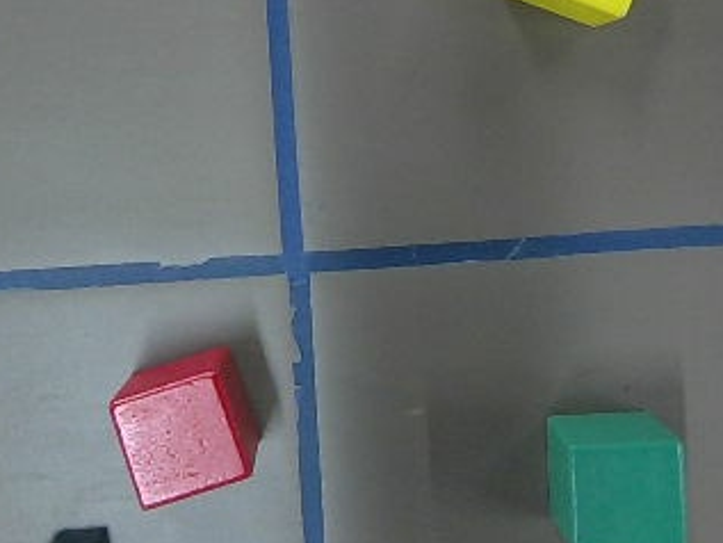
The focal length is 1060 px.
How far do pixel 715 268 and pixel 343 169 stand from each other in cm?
18.1

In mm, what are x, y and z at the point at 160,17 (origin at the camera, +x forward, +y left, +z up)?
(477, 92, 117)

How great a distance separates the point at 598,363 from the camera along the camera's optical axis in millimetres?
508

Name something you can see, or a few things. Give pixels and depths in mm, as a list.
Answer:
- red block (183, 427): 450 mm
- green block (614, 482): 463 mm

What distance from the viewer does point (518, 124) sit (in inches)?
19.31

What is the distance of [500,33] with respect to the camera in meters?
0.484

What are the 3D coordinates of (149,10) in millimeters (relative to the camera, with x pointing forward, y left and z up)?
(476, 98, 120)

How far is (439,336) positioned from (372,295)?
0.120ft

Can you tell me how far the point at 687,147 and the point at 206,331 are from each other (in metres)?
0.241

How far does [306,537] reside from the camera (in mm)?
513

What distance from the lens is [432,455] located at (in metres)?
0.510

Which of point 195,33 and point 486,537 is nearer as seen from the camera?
point 195,33

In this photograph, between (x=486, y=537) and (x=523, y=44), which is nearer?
(x=523, y=44)

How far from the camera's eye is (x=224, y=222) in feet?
1.611

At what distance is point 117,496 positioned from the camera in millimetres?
507

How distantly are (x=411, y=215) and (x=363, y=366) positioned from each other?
74 mm

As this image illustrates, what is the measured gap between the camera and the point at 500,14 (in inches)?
19.02
